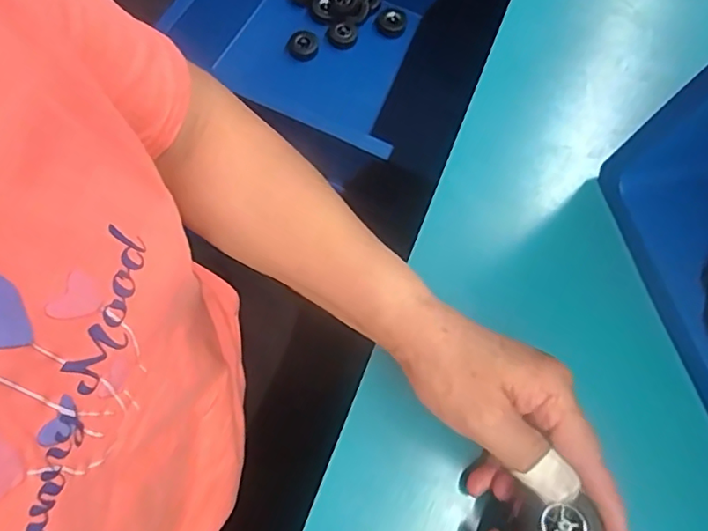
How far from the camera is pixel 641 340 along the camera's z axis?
399mm

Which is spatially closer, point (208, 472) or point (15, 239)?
point (15, 239)

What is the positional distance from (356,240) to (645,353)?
0.22 metres

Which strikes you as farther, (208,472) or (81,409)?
(208,472)

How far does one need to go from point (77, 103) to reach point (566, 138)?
1.086ft

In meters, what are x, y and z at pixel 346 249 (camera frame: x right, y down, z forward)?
(-0.005, -0.009, 0.328)

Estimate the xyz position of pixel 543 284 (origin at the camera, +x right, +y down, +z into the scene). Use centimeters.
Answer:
(15.0, 1.5, 46.5)

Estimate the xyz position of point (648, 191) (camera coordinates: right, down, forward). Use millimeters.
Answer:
(195, -50, 390)

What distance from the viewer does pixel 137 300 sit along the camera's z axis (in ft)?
0.85

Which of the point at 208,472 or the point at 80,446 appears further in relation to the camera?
the point at 208,472

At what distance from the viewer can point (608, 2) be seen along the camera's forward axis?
47.9 centimetres

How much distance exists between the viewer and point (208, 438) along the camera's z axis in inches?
16.01

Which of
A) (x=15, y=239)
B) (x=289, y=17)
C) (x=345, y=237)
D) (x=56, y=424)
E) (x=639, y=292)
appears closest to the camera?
(x=15, y=239)

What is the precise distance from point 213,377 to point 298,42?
0.52 m

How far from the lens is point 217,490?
0.43m

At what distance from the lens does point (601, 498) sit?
29.0 centimetres

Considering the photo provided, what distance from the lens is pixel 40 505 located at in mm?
224

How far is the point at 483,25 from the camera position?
0.73 m

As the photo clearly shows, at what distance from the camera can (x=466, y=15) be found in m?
0.74

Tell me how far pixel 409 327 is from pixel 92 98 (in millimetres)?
190

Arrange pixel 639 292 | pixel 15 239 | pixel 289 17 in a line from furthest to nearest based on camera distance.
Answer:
pixel 289 17
pixel 639 292
pixel 15 239

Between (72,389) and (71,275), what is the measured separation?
0.156ft

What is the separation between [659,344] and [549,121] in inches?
6.77
